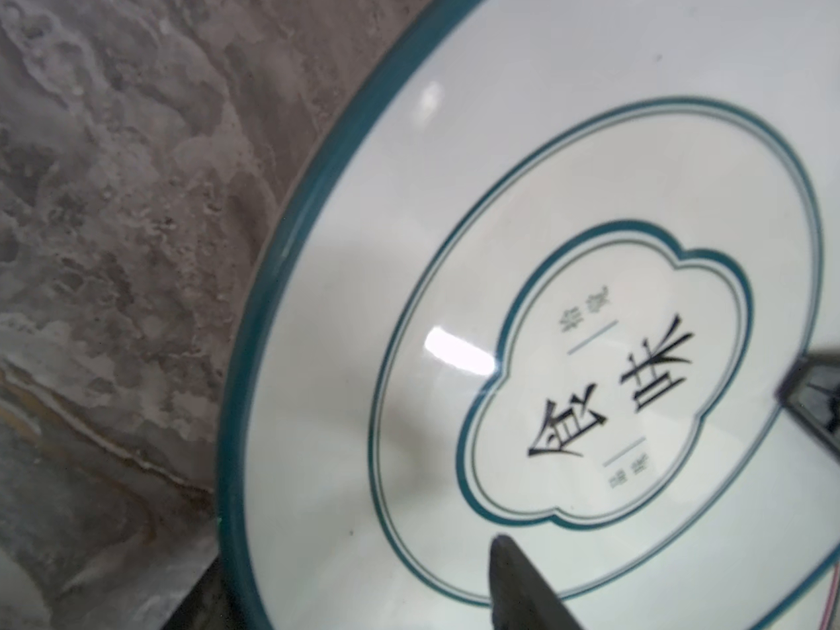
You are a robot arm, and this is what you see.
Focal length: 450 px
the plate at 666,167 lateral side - right
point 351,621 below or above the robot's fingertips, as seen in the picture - below
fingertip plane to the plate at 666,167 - 1.5 in
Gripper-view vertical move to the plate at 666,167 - up
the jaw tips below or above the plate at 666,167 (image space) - below
